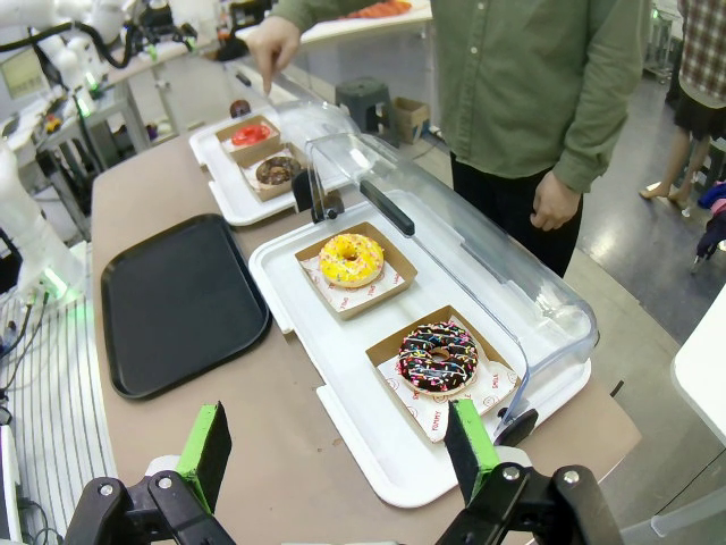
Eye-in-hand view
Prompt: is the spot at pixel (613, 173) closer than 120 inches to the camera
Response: Yep.

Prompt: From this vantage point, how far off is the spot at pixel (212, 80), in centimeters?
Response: About 337.2 centimeters.

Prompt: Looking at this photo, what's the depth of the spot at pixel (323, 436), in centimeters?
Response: About 45.2 centimeters.

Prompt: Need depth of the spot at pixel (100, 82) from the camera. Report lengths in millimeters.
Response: About 2219 millimeters.

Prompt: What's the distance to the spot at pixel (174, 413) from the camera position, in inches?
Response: About 19.0 inches.

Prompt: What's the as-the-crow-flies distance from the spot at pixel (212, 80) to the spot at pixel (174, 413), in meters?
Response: About 3.736 meters.

